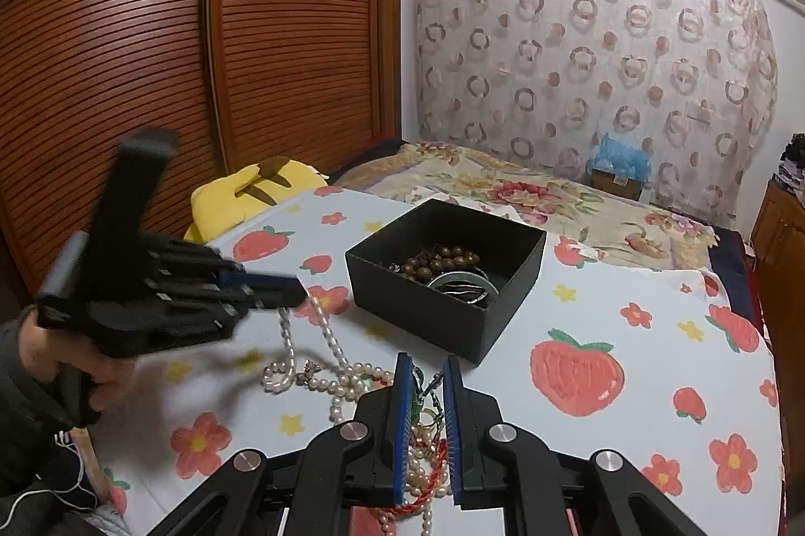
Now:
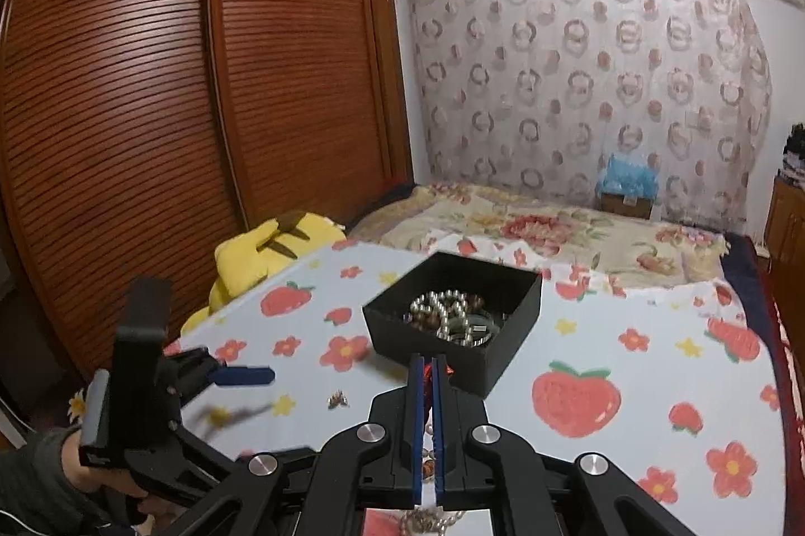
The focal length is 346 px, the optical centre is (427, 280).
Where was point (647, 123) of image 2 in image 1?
[645, 107]
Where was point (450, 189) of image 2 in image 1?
[439, 149]
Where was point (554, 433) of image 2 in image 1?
[554, 408]
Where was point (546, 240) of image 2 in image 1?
[534, 209]
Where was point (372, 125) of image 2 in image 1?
[365, 78]
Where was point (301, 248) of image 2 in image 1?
[281, 194]
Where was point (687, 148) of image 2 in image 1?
[684, 138]
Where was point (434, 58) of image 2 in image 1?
[435, 19]
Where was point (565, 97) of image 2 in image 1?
[565, 71]
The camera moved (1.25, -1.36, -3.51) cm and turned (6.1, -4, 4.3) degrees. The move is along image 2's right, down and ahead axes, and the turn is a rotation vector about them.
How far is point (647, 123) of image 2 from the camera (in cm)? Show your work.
In image 1: (645, 107)
Lens distortion: too large to triangulate
Depth ≈ 153.6 cm
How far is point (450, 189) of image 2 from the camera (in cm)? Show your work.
In image 1: (439, 149)
Lens distortion: small
Without the rotation = (439, 149) rotated by (-6.1, 4, -4.3) degrees = (454, 188)
Shift in x = 454 − 450 = 4 px, too small to triangulate
Depth ≈ 153.1 cm
